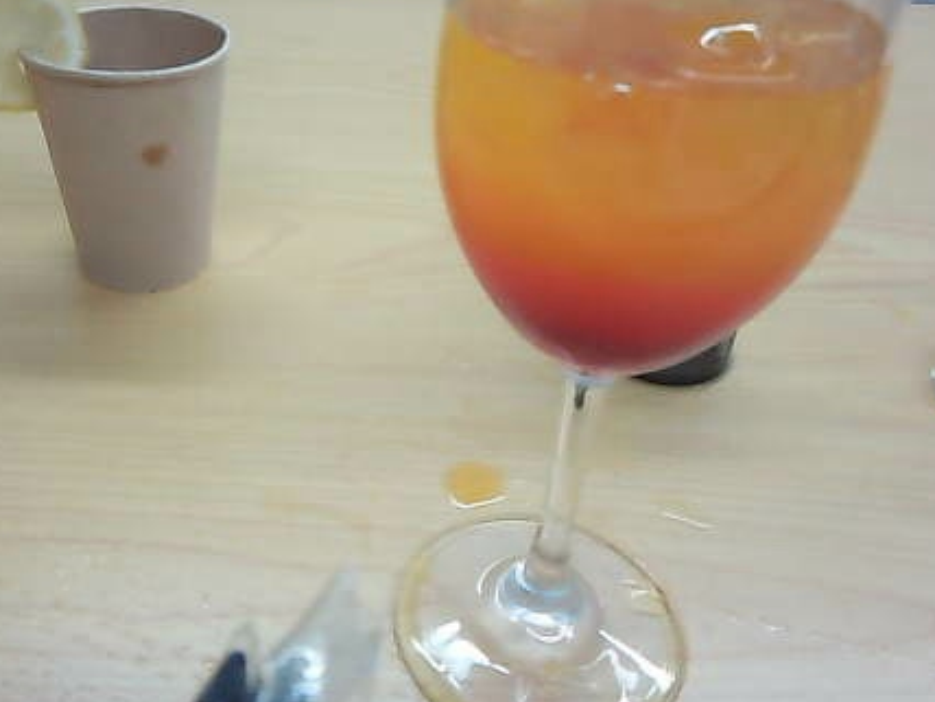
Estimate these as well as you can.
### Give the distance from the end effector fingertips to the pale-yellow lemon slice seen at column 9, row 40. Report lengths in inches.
I'd put it at 11.6 in.

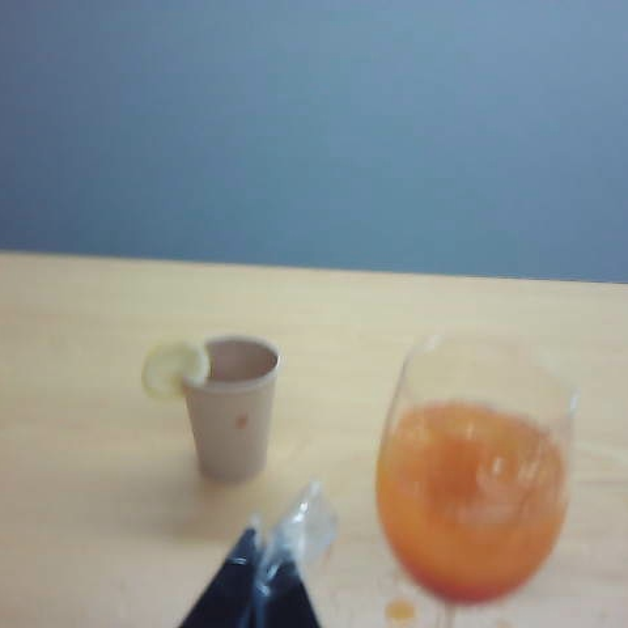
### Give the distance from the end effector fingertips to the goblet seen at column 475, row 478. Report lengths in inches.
I'd put it at 5.9 in.

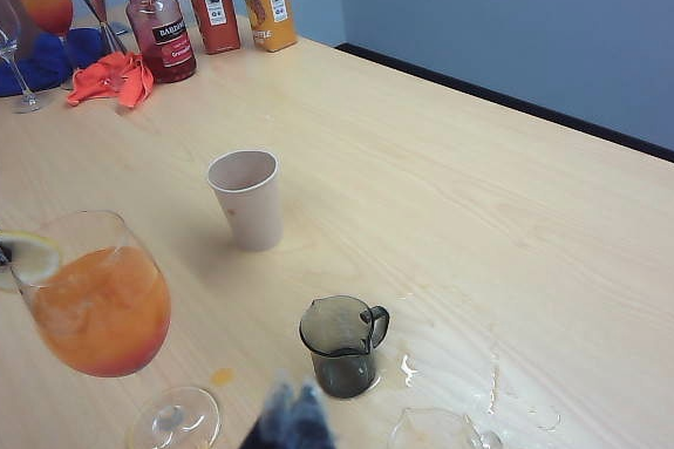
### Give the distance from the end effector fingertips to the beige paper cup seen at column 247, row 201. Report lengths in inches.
I'd put it at 17.4 in.

